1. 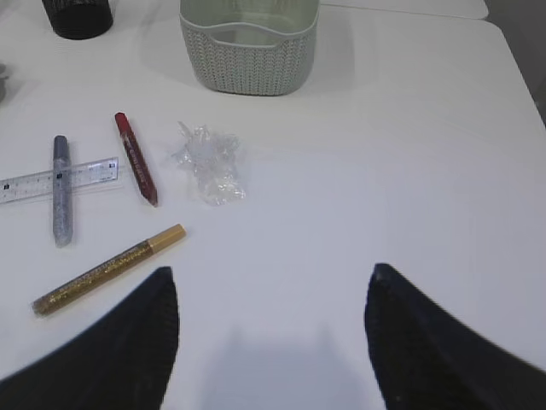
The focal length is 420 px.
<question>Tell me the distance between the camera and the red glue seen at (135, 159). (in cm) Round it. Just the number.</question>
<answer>42</answer>
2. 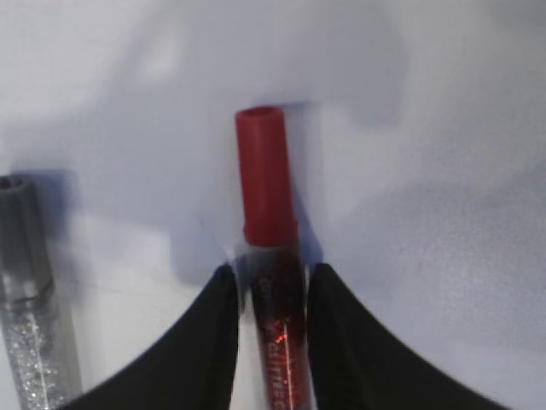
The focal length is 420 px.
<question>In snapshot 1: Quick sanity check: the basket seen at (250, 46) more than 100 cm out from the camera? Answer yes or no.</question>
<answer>No</answer>
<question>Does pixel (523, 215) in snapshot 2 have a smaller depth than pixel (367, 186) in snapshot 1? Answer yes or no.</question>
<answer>Yes</answer>
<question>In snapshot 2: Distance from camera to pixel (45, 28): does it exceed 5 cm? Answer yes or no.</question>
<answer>Yes</answer>
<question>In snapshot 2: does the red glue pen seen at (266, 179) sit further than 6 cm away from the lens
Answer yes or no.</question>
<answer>Yes</answer>
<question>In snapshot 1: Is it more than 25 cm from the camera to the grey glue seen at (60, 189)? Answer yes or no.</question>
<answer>Yes</answer>
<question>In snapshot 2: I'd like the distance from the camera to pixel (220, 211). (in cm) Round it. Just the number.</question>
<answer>11</answer>
